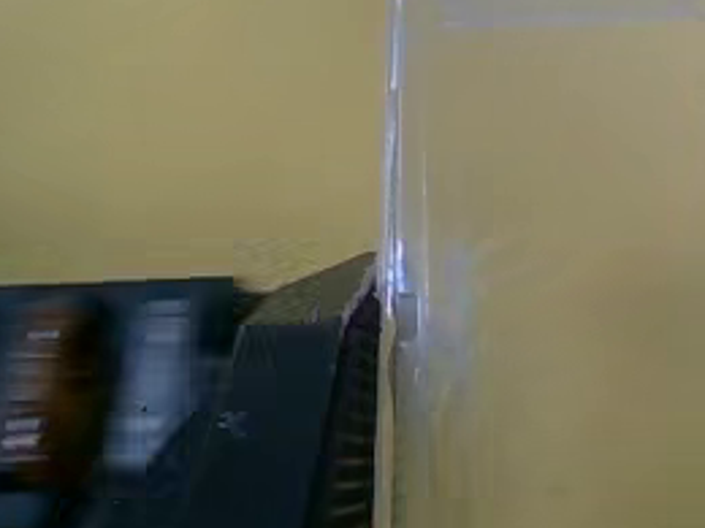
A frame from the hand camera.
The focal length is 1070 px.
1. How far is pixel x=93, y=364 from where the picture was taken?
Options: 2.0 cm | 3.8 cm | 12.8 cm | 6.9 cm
12.8 cm
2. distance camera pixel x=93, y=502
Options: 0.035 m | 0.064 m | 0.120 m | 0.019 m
0.120 m
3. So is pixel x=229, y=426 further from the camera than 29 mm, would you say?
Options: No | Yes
Yes
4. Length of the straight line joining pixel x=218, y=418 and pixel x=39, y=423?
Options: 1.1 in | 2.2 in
2.2 in
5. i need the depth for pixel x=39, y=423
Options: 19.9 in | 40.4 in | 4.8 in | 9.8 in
4.8 in
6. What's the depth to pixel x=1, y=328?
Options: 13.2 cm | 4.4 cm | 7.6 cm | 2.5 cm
13.2 cm
